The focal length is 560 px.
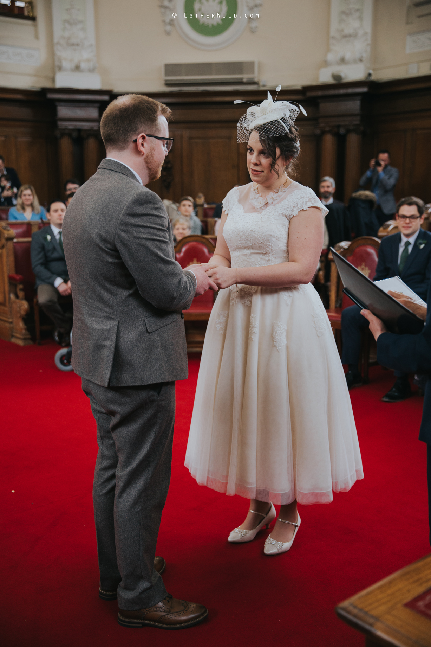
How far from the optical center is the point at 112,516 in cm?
188

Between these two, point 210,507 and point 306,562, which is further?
point 210,507

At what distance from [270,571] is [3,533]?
1.16m

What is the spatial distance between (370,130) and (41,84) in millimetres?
6061

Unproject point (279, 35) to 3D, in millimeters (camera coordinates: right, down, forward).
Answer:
(1161, -5221, 10102)

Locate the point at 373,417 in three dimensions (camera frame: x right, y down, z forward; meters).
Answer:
(1.09, 0.64, 3.83)

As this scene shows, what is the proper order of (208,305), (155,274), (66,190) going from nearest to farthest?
(155,274) < (208,305) < (66,190)

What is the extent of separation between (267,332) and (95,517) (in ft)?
2.97

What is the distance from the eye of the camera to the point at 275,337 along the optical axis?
2.12 metres

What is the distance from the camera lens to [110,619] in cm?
188

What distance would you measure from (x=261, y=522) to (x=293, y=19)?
32.4 ft

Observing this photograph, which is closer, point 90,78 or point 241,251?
point 241,251

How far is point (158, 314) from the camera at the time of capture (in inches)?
66.7

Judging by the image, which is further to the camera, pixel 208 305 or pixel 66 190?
pixel 66 190

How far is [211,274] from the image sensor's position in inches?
79.8

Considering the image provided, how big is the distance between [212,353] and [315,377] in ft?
1.40

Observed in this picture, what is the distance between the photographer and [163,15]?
1026cm

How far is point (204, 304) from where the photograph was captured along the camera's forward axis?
5473 mm

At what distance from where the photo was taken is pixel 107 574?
1948 mm

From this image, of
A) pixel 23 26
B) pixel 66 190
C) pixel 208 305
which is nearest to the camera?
pixel 208 305

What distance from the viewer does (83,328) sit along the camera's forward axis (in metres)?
1.70

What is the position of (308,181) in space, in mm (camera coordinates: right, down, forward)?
(1790, -2718, 10695)

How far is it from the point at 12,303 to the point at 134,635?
15.3 ft
